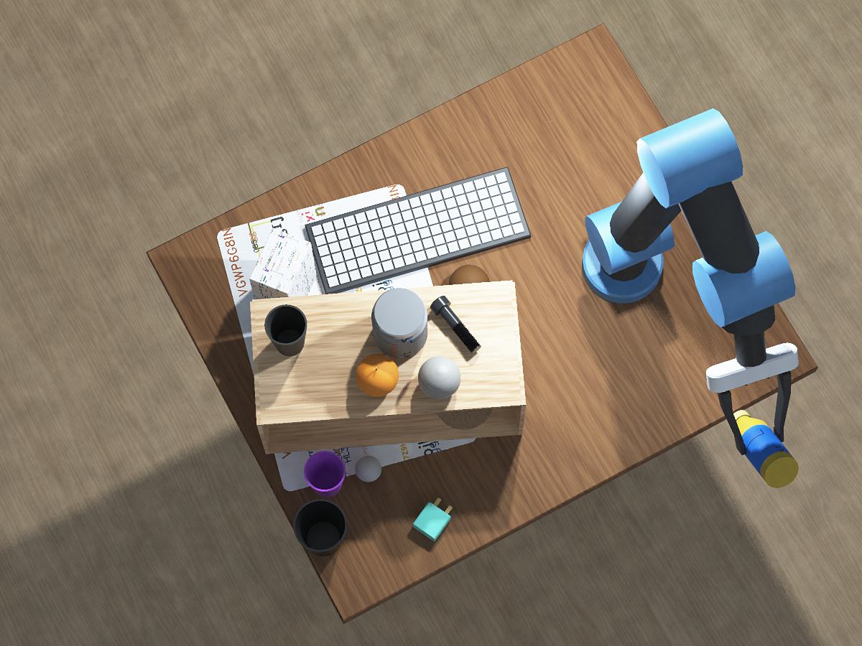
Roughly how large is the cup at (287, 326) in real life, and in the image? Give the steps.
True size ≈ 7.6 cm
Endpoints: (274, 307), (302, 349)
Size in the image = √((302 − 274)² + (349 − 307)²) = 50 px
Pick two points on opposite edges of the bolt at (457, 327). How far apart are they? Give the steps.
True size ≈ 10.4 cm
Endpoints: (435, 299), (476, 351)
Size in the image = √((476 − 435)² + (351 − 299)²) = 66 px
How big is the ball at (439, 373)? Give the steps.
True size ≈ 6.5 cm
Endpoints: (439, 356), (439, 398)
Size in the image = 398 − 356 = 42 px
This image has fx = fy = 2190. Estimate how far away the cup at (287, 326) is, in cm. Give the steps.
Depth = focal length × true size ÷ size in the image = 2190 × 7.6 ÷ 50 = 332.9 cm
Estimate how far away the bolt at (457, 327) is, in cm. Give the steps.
Depth = focal length × true size ÷ size in the image = 2190 × 10.4 ÷ 66 = 345.1 cm
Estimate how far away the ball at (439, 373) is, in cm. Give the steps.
Depth = focal length × true size ÷ size in the image = 2190 × 6.5 ÷ 42 = 338.9 cm
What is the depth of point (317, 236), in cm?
366.2
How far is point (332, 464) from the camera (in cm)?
352.3
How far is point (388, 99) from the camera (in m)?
4.762
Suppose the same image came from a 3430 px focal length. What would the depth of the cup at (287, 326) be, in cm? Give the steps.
Depth = focal length × true size ÷ size in the image = 3430 × 7.6 ÷ 50 = 521.4 cm
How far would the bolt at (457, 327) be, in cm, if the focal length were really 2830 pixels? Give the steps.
Depth = focal length × true size ÷ size in the image = 2830 × 10.4 ÷ 66 = 445.9 cm
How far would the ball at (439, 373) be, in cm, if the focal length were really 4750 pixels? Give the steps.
Depth = focal length × true size ÷ size in the image = 4750 × 6.5 ÷ 42 = 735.1 cm
